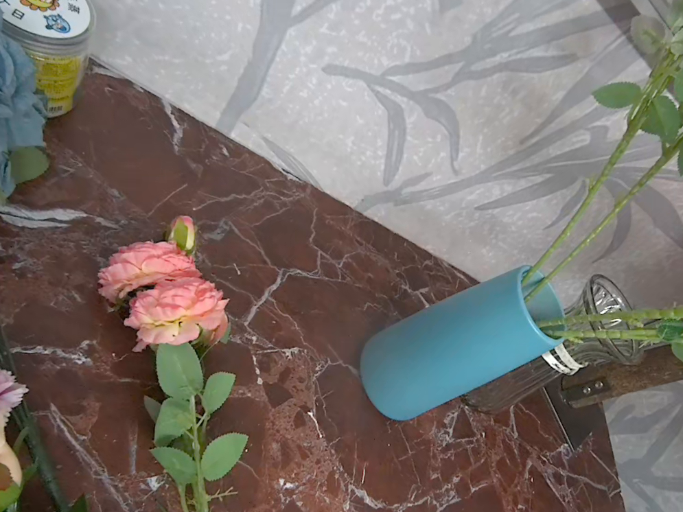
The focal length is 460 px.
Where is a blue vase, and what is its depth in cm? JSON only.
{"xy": [467, 339], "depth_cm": 42.0}
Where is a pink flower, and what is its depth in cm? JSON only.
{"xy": [174, 310], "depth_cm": 35.0}
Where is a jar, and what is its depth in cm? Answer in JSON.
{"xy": [42, 1], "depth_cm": 36.2}
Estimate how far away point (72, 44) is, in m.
0.37
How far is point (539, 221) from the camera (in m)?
0.69
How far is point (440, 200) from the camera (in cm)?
65.7
